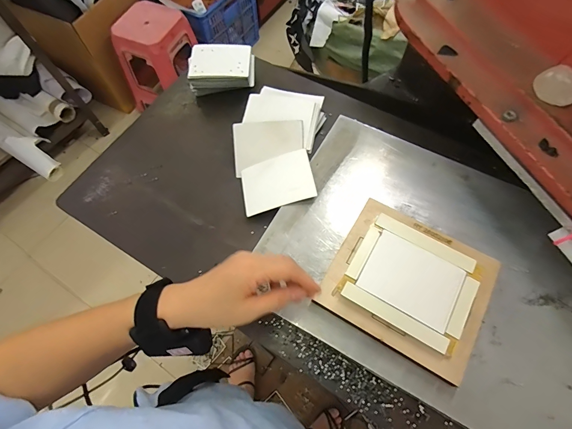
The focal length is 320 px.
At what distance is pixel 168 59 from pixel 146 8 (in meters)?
0.219

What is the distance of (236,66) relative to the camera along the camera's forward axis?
546 mm

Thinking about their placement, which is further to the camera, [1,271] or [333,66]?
[1,271]

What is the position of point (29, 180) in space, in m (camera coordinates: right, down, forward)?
(-1.285, -0.171, 1.610)

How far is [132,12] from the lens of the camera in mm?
1445

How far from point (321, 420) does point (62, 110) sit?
5.742ft

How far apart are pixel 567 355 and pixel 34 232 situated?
2060 millimetres

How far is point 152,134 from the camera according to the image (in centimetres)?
56.9

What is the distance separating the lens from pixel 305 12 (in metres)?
1.097

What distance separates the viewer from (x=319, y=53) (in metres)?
1.157

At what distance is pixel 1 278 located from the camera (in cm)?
146.9

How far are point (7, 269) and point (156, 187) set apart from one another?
148.1 cm

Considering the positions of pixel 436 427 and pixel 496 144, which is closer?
pixel 436 427

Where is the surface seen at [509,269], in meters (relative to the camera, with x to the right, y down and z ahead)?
(0.282, 0.070, 0.405)

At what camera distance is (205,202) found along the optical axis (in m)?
0.497

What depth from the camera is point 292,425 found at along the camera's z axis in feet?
1.416

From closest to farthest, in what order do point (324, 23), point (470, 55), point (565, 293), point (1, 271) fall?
1. point (565, 293)
2. point (470, 55)
3. point (324, 23)
4. point (1, 271)

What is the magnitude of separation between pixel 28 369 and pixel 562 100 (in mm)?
620

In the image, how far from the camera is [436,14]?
1.522 ft

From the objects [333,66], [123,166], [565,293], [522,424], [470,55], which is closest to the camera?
[522,424]

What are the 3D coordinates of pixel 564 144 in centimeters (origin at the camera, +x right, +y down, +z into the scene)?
(31.7, -7.9, 36.5)

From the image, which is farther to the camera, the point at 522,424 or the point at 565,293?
the point at 565,293

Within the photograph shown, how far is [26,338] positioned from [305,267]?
30.2 cm
